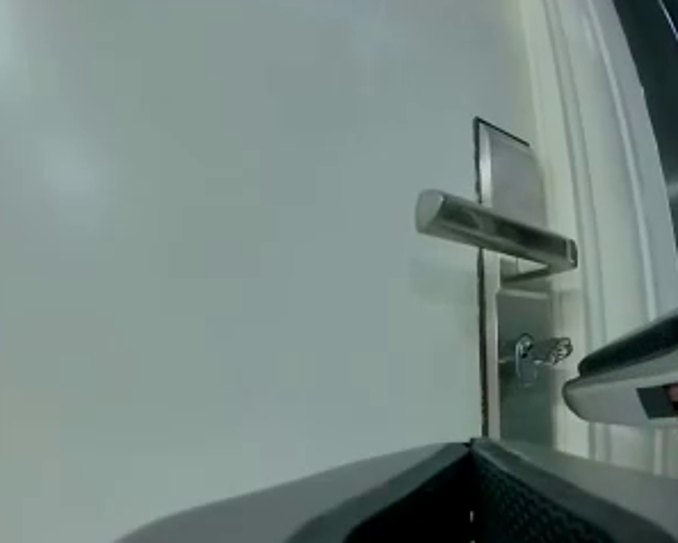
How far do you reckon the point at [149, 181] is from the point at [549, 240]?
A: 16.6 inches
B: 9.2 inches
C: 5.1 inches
B
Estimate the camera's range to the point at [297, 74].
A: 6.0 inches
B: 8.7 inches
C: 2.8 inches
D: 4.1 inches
B
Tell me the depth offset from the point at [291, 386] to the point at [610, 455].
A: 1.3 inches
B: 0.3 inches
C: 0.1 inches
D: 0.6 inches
A
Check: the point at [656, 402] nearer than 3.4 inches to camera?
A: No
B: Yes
A
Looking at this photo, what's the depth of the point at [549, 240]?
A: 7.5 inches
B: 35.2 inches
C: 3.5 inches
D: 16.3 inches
A
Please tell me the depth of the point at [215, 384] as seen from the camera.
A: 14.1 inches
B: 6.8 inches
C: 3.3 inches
B
